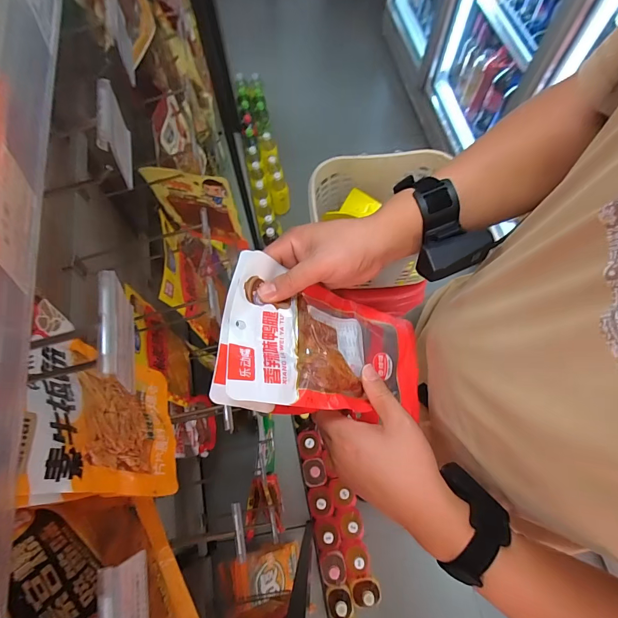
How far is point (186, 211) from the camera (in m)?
0.713
